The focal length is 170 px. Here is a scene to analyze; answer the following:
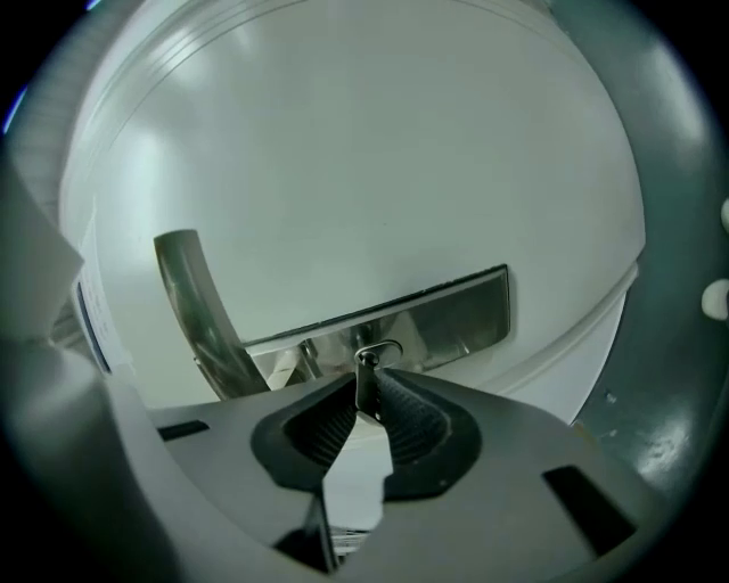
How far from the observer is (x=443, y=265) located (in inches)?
5.36

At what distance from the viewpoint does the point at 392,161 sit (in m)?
0.11

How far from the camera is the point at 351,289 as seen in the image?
13.8 centimetres

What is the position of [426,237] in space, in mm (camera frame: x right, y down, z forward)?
(48, -40, 130)

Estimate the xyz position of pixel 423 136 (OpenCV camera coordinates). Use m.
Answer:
(0.046, -0.122, 0.109)

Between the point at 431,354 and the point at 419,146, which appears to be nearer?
the point at 419,146

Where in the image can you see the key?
(368,372)

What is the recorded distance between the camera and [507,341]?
0.527ft

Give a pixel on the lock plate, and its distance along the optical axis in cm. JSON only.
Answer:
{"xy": [456, 319], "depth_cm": 14.3}

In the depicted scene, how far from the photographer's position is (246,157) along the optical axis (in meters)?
0.10

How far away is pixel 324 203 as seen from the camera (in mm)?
120

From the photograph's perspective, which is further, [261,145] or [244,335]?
[244,335]

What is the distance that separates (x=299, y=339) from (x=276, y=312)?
0.03 metres

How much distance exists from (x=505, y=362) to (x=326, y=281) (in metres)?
0.23

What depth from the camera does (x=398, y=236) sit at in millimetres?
129

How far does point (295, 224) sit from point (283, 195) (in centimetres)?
2.6

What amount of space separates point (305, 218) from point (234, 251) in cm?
7.1

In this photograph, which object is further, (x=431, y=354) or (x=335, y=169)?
(x=431, y=354)

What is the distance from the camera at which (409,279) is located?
0.451ft

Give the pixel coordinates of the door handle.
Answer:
(188, 302)
